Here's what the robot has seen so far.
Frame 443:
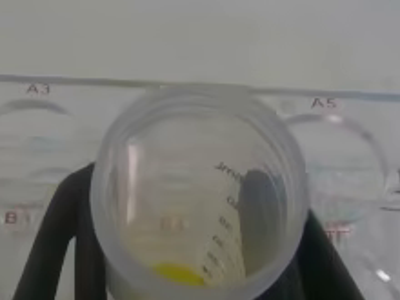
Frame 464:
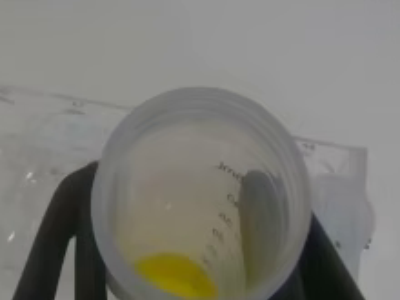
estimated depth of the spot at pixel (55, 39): 38 cm
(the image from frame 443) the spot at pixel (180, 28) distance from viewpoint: 26 cm
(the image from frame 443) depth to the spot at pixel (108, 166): 10 cm
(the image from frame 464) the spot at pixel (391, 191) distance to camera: 35 cm
